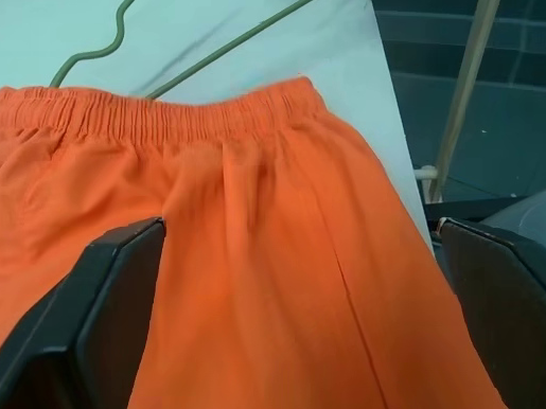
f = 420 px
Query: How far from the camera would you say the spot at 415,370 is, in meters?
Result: roughly 0.153 meters
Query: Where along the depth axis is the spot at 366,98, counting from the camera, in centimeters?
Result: roughly 28.3 centimeters
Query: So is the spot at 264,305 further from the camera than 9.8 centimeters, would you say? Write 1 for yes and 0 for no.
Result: 1
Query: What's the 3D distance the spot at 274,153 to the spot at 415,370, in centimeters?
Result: roughly 13.2 centimeters
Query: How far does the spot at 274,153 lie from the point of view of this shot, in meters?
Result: roughly 0.235 meters
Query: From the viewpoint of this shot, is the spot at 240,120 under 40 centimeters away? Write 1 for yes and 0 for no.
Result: 1
